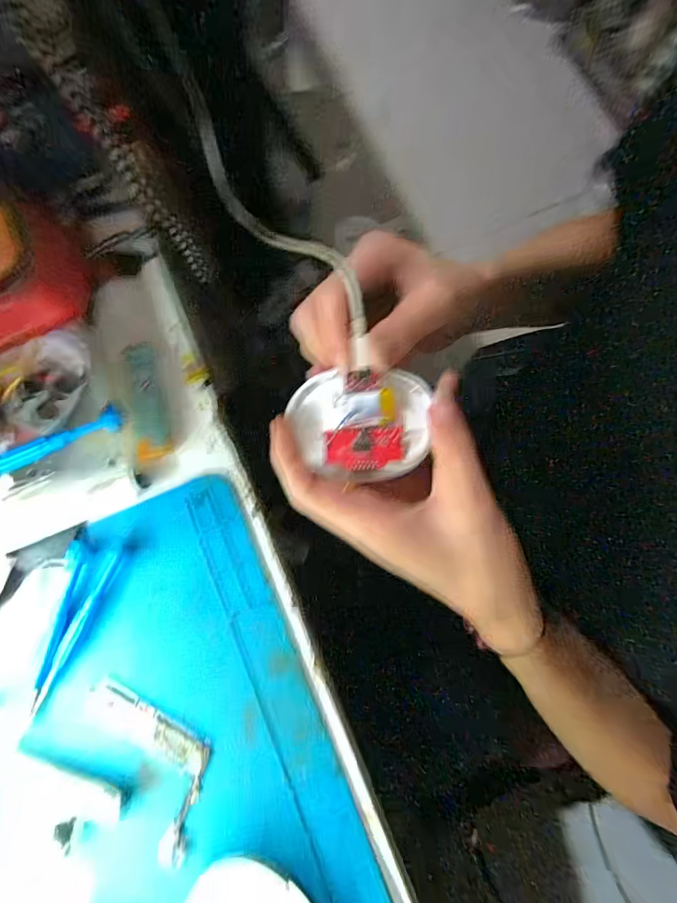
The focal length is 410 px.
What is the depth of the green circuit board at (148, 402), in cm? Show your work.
Endpoints: (136, 344), (158, 458)
Physical span ≈ 7.9 cm
Span in pixels = sqrt((158 - 136)^2 + (458 - 344)^2) = 116 px
Depth = focal length * physical span / span in pixels = 410 * 7.9 / 116 = 27.9 cm
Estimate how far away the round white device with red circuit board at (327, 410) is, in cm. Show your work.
Endpoints: (284, 417), (429, 417)
Physical span ≈ 8.3 cm
Span in pixels = 429 - 284 = 145 px
Depth = focal length * physical span / span in pixels = 410 * 8.3 / 145 = 23.5 cm
